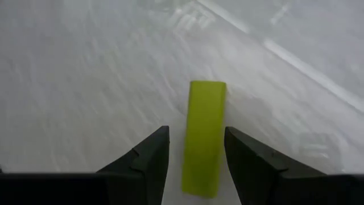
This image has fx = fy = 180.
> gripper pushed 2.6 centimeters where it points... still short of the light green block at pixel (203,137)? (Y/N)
N
